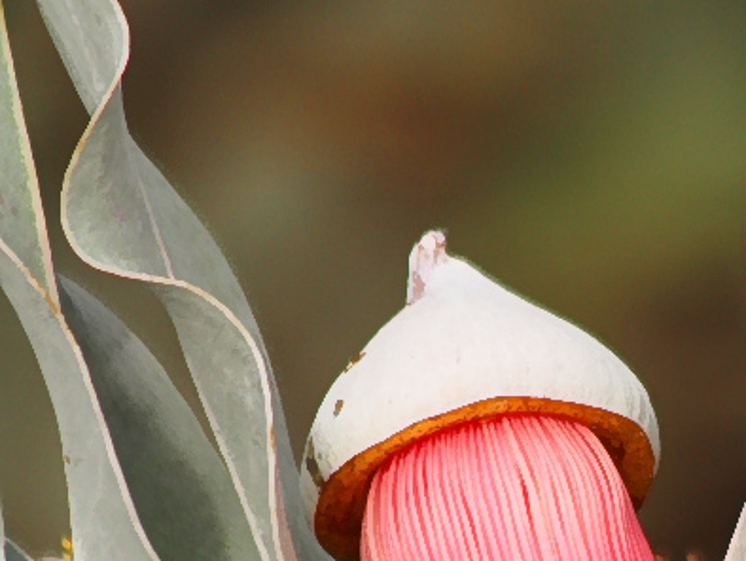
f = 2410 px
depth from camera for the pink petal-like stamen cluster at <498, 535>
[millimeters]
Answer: 272 millimeters, roughly.
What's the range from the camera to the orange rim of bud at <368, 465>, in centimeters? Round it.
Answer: Depth: 28 centimeters.
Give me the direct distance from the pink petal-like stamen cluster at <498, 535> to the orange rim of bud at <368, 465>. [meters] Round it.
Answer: They're about 0.02 meters apart.
